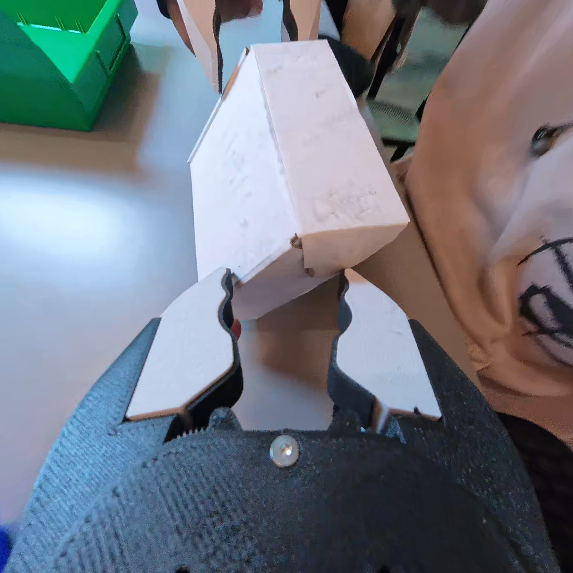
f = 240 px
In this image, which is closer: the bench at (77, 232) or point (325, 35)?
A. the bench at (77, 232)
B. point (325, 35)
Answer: A
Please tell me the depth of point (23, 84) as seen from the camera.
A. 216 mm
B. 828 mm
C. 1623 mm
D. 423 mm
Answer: A
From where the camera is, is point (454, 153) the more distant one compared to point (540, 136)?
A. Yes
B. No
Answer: A
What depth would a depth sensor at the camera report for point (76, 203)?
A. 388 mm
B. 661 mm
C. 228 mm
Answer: C
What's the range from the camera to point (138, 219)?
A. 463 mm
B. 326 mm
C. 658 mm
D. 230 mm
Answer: D
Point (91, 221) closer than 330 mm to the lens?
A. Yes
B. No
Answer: A
